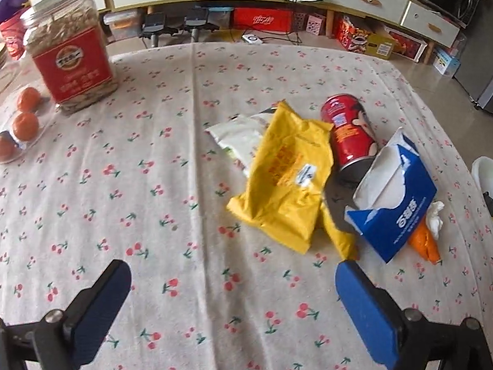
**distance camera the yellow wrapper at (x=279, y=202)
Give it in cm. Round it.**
around 20 cm

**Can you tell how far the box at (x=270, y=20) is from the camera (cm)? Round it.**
around 97 cm

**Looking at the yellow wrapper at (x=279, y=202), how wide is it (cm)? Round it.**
around 6 cm

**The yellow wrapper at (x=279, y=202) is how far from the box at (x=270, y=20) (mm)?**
around 1134 mm

